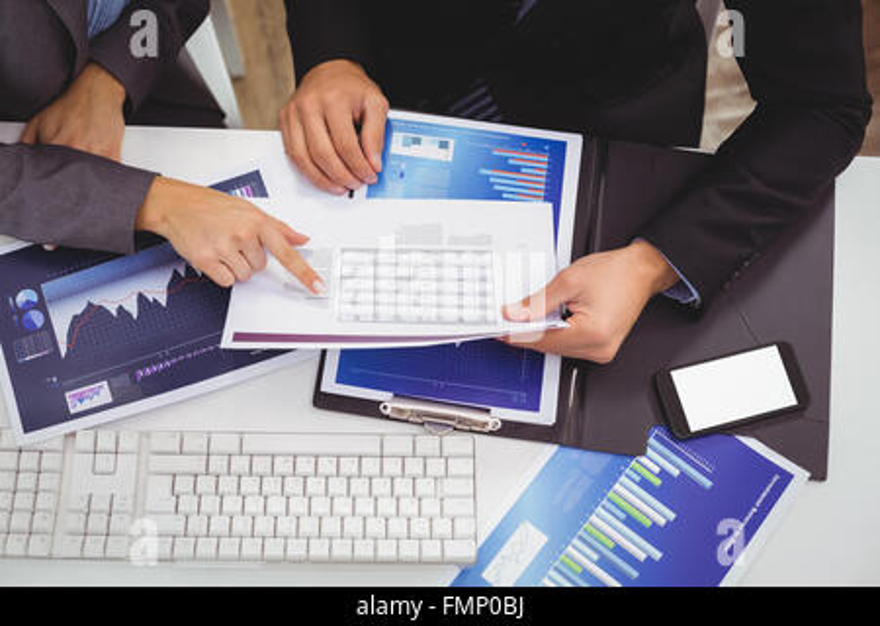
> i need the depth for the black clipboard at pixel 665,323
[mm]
781 mm
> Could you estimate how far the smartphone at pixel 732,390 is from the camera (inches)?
30.1 in
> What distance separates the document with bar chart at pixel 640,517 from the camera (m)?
0.738 m
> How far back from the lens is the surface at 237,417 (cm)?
76.1 cm
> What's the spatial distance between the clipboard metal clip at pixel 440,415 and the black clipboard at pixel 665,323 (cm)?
20.8 cm
